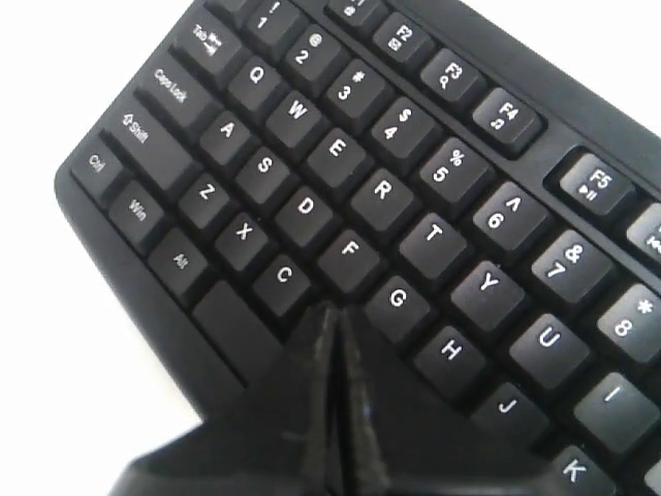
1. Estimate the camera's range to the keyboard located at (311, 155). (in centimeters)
15.3
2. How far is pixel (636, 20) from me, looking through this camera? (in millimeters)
153
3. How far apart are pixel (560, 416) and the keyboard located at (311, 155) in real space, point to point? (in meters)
0.096
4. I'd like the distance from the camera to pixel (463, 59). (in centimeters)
14.6
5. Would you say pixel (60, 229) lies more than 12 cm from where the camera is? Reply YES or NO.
YES
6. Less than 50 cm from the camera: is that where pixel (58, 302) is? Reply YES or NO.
YES
